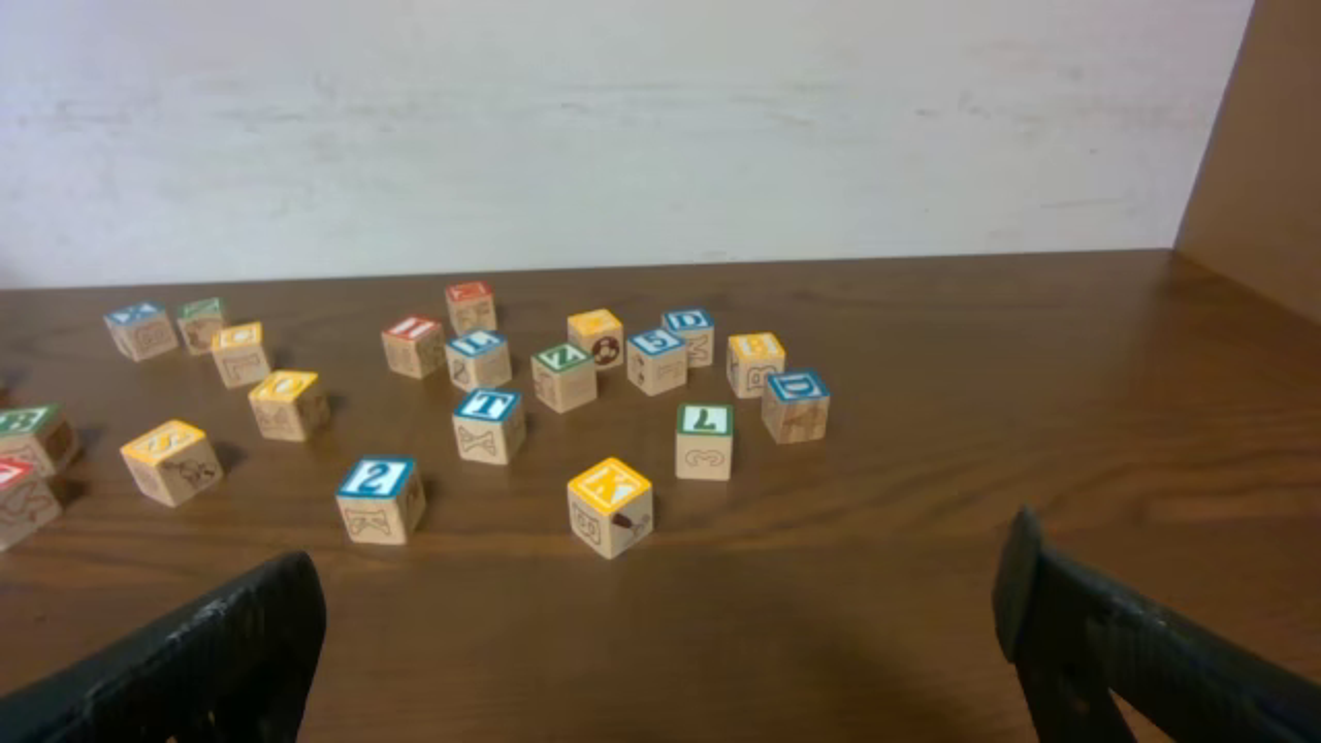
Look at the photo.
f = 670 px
Not the length, the width: how wide is the plain-sided cube at pixel (607, 492)? Roughly is fine. Spell it out.
four centimetres
What's the depth of the plain-sided cube at pixel (607, 492) in this frame? Roughly is fine. Spell it out.
thirty-one centimetres
What's the distance between the plain yellow-faced cube at pixel (172, 461) and the plain-sided cube at pixel (607, 492)? Roughly is fine. Spell it out.
twenty-three centimetres
